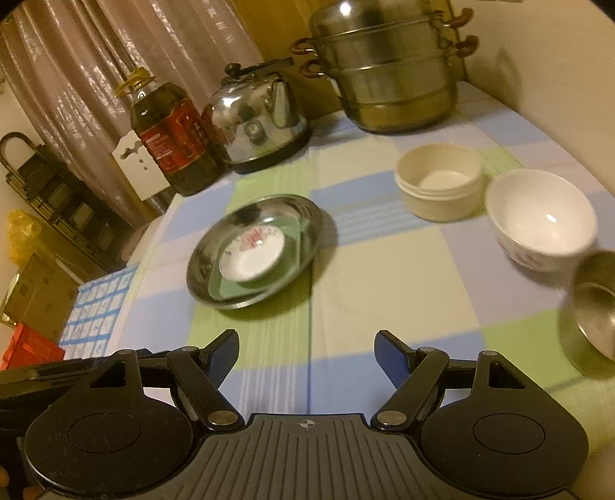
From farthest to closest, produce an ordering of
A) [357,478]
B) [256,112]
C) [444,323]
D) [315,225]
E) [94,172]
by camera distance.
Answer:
[94,172]
[256,112]
[315,225]
[444,323]
[357,478]

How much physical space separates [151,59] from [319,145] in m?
1.436

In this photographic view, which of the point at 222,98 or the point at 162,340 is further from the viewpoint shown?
the point at 222,98

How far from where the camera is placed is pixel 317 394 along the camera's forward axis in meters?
0.255

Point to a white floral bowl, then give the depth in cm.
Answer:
(538, 219), 23.6 cm

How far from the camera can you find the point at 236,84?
0.527 m

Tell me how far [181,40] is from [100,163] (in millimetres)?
1094

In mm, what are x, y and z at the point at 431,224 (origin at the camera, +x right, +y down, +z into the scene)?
(158, -50, 331)

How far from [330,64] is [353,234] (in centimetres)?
35.2

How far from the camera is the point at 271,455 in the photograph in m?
0.046

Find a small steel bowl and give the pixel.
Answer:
(592, 312)

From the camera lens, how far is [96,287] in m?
1.277

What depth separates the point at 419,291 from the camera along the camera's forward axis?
0.282 meters

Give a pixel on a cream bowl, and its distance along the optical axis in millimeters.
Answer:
(438, 180), 372 millimeters

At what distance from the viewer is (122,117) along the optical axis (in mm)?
1403

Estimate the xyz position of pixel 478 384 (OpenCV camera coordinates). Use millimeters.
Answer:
(49, 33, 64)

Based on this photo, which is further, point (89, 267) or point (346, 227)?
point (89, 267)

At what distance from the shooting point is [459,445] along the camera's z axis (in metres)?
0.044

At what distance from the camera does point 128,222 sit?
214.3 cm

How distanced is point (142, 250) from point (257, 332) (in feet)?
4.472
